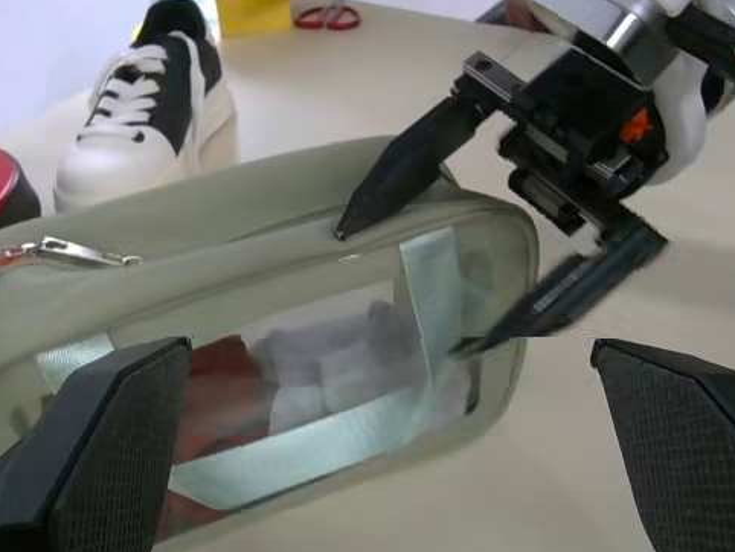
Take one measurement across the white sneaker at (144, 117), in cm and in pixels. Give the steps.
Actual size ~ 9.5 cm
Opposite edges: (95, 89), (198, 148)
Size in pixels = sqrt((198 - 95)**2 + (148 - 89)**2) = 119 px
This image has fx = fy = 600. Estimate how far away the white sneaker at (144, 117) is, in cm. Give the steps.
Depth = focal length * actual size / size in pixels = 600 * 9.5 / 119 = 47.9 cm
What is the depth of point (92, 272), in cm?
22.1
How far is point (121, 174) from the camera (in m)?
0.443
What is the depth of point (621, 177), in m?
0.208
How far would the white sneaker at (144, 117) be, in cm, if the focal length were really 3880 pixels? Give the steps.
Depth = focal length * actual size / size in pixels = 3880 * 9.5 / 119 = 309.7 cm
